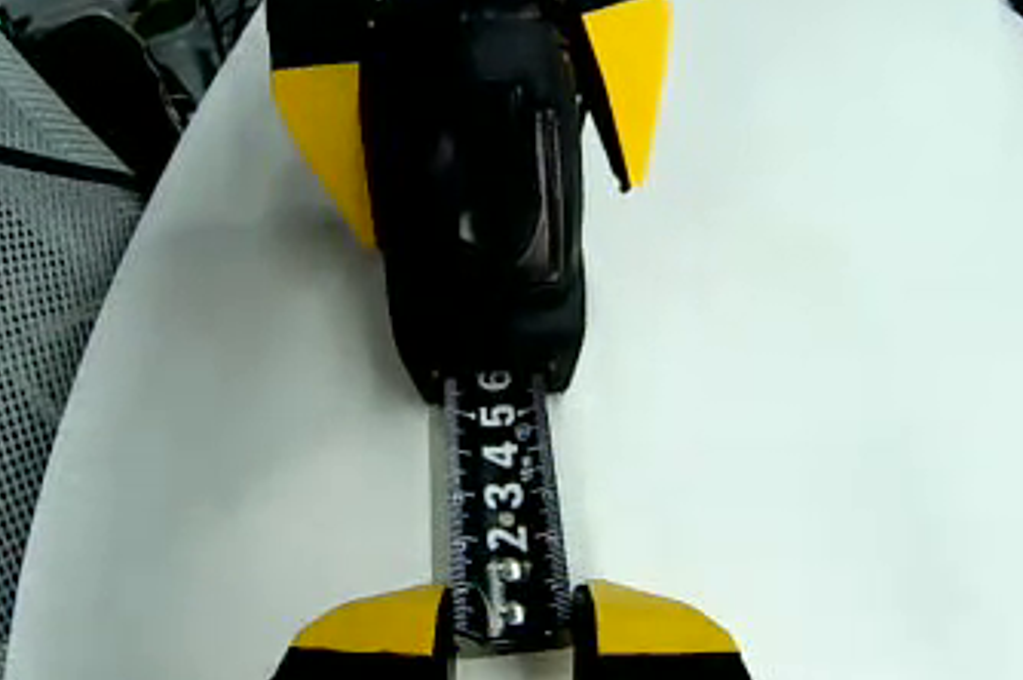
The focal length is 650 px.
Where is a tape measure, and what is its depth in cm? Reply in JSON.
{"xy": [503, 513], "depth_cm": 12.8}
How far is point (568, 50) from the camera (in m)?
0.144
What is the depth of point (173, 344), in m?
0.176
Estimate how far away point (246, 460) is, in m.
0.150
